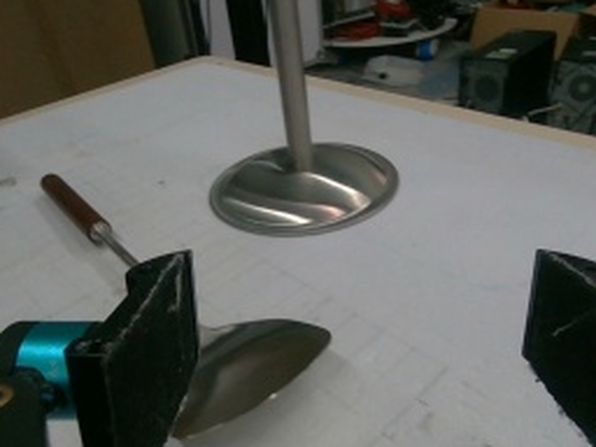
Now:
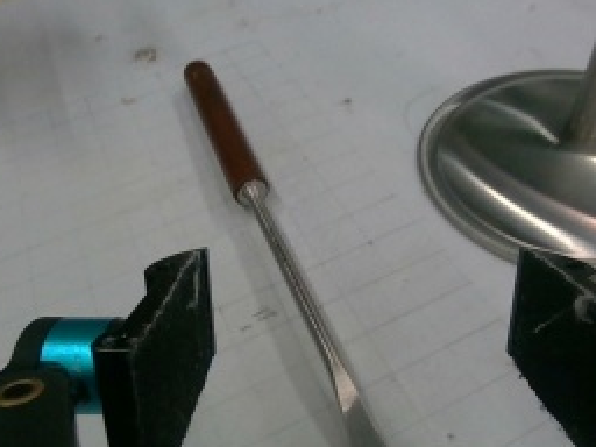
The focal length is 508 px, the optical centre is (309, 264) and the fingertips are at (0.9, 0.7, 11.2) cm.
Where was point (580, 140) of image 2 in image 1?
[297, 167]
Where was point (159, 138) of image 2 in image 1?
[25, 225]
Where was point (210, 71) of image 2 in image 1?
[60, 179]
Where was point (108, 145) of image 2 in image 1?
out of view
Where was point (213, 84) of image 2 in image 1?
[64, 186]
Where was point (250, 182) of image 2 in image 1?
[97, 224]
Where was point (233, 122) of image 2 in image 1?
[83, 201]
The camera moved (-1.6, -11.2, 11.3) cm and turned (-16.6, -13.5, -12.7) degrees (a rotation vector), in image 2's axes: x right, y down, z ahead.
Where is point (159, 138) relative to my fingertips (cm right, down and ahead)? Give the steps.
Match in image 1: (25, 225)
Lens distortion: small
Without the rotation = (25, 225) rotated by (16.6, 13.5, 12.7) degrees = (181, 32)
Shift in y = 32 - 138 = -106 px
Pixels from centre = 32 - 264 = -232 px
Depth = (focal length * move down - pixels from centre * move ahead) / shift = (508 * (-11.2) - (-232) * 11.3) / (-106) = (-5689.6 - (-2621.6)) / (-106) = -3068 / (-106) = 28.9 cm
Right of the camera = (x - centre x) * depth / focal length = (159 - 309) * 28.9 / 508 = -8.5 cm
Down from the camera = (y - centre y) * depth / focal length = (138 - 264) * 28.9 / 508 = -7.2 cm
From the fingertips = (right, down, depth) - fingertips = (-8.5, -7.2, 28.9) - (0.9, 0.7, 11.2) = (-9.4, -7.9, 17.7) cm
If I closed now, would that point be between the fingertips? no
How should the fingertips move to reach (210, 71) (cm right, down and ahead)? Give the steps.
Match in image 1: (60, 179)
Lens distortion: small
Without the rotation = (60, 179) rotated by (16.6, 13.5, 12.7) degrees = (218, -13)
Shift in y = -13 - 71 = -84 px
Pixels from centre = -13 - 264 = -277 px
Depth = (focal length * move down - pixels from centre * move ahead) / shift = (508 * (-11.2) - (-277) * 11.3) / (-84) = (-5689.6 - (-3130.1)) / (-84) = -2559.5 / (-84) = 30.5 cm
Right of the camera = (x - centre x) * depth / focal length = (210 - 309) * 30.5 / 508 = -5.9 cm
Down from the camera = (y - centre y) * depth / focal length = (71 - 264) * 30.5 / 508 = -11.6 cm
From the fingertips = (right, down, depth) - fingertips = (-5.9, -11.6, 30.5) - (0.9, 0.7, 11.2) = (-6.8, -12.3, 19.3) cm
If I closed now, would that point be between the fingertips? no
